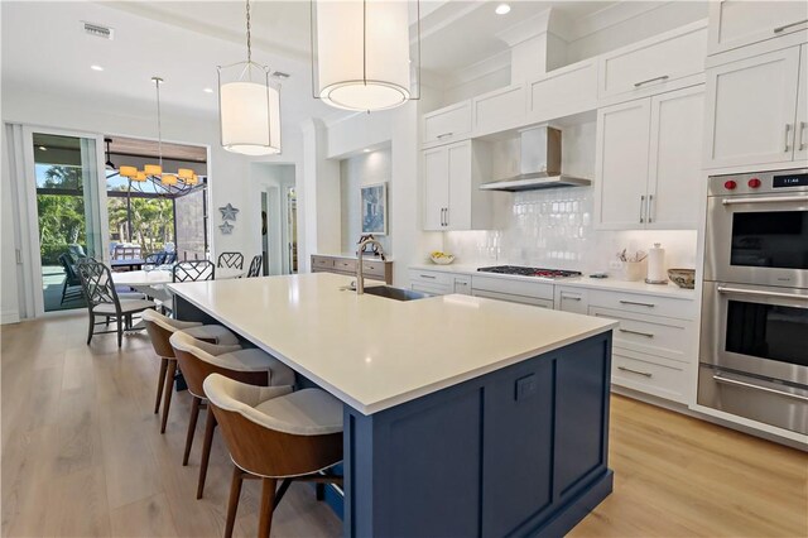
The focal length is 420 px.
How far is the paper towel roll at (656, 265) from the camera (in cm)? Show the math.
Endpoints: (656, 242), (656, 284)
Physical size ≈ 31.7 cm
Size in pixels = 284 − 242 = 42 px
Depth = focal length × physical size ÷ size in pixels = 420 × 31.7 ÷ 42 = 317.0 cm
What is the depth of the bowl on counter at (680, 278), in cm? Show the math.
Endpoints: (668, 276), (695, 276)
Physical size ≈ 19.1 cm
Size in pixels = 695 − 668 = 27 px
Depth = focal length × physical size ÷ size in pixels = 420 × 19.1 ÷ 27 = 297.1 cm
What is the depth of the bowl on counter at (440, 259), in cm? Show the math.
Endpoints: (429, 257), (454, 260)
Physical size ≈ 29.8 cm
Size in pixels = √((454 − 429)² + (260 − 257)²) = 25 px
Depth = focal length × physical size ÷ size in pixels = 420 × 29.8 ÷ 25 = 500.6 cm
